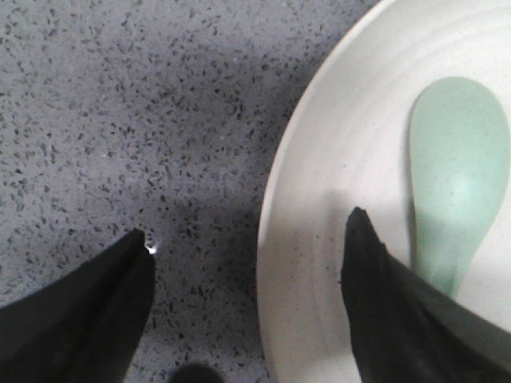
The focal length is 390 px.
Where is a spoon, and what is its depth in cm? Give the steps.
Pixel: (457, 179)
Edge pixels: (458, 76), (458, 290)
Size in the image = 290 - 76 = 214 px
Real size ~ 8.0 cm
Depth = focal length * real size / size in the image = 390 * 8.0 / 214 = 14.6 cm
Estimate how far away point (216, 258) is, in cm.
14.9
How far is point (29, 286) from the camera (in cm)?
14.7
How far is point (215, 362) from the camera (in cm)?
14.7
